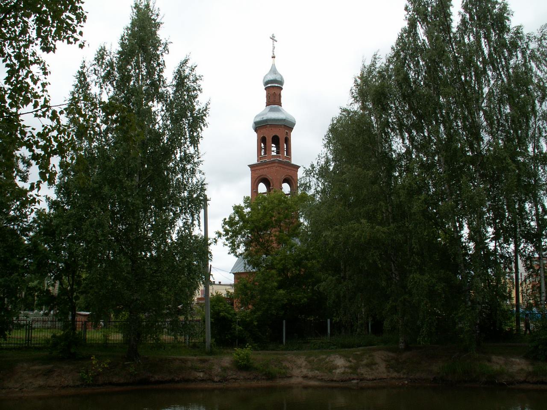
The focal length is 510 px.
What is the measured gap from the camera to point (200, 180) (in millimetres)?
23484

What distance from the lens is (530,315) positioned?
2569 cm

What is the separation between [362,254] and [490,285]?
18.1 feet

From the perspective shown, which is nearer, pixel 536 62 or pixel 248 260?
pixel 536 62

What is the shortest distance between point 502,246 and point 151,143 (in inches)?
654

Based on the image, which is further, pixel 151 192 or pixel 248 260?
pixel 248 260

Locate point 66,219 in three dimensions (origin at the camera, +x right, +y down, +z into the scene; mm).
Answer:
(-8180, 567, 20141)

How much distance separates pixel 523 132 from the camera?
2370 cm

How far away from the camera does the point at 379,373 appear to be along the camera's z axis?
73.4ft

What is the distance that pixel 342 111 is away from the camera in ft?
86.2

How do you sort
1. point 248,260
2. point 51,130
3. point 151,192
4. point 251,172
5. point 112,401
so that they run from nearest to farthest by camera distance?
point 51,130
point 112,401
point 151,192
point 248,260
point 251,172

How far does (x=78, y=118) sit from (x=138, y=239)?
1156cm

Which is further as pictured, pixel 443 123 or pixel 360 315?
pixel 360 315

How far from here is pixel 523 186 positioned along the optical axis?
22.7m

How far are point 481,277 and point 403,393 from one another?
5736 mm

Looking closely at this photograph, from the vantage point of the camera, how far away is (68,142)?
31.3 feet

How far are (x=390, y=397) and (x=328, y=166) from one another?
15.0 metres

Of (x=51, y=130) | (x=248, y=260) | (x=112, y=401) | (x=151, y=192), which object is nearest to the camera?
(x=51, y=130)

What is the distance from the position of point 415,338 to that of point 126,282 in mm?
13088

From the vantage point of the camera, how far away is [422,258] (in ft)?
72.4

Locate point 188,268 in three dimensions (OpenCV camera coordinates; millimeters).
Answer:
(-3519, 2637, 21000)

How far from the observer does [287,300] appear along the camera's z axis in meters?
29.9

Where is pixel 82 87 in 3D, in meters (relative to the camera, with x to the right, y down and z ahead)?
(-8.17, -5.03, 21.73)
